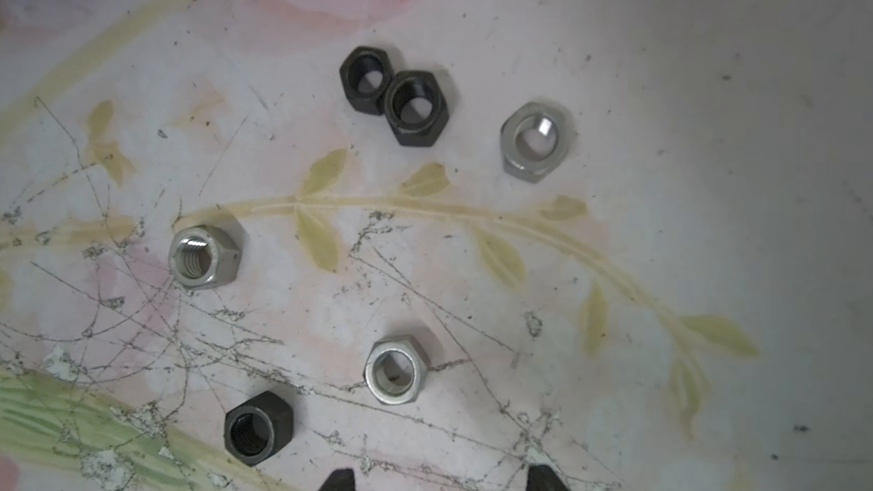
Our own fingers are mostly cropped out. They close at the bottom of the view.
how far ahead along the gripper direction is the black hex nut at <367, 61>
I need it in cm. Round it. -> ~11 cm.
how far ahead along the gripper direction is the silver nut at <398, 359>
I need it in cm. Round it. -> ~6 cm.
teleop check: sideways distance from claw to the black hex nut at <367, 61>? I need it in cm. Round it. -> Left 3 cm.
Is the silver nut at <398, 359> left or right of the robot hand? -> Left.
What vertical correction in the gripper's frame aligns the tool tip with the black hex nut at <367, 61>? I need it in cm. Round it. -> Up 10 cm.
